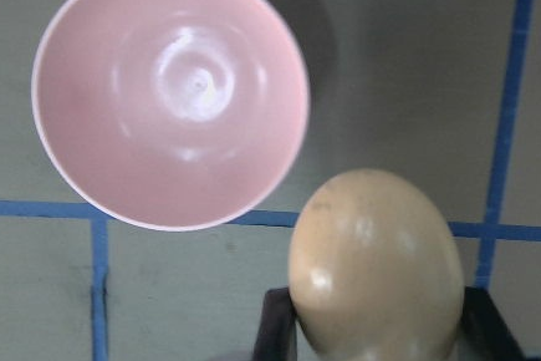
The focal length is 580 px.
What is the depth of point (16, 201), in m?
0.35
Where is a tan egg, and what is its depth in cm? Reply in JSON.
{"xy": [374, 270], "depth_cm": 13.3}
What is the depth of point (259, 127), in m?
0.32
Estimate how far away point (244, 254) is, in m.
0.36
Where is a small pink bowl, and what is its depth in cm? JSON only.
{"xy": [171, 76], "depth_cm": 32.5}
